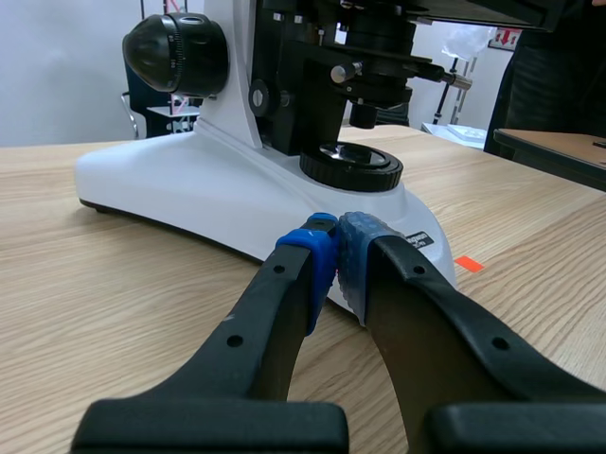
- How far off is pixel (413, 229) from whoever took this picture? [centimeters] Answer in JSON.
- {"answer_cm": 21.7}
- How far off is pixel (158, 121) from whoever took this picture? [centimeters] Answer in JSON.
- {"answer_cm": 112.6}
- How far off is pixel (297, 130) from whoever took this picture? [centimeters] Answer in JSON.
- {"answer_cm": 24.3}
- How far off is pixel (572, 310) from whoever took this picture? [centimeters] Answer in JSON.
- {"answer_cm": 27.1}
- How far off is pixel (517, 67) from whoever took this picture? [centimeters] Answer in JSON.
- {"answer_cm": 126.2}
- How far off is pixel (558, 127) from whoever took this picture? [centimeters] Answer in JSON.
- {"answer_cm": 121.4}
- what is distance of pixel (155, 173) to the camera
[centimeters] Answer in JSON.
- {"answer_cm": 26.1}
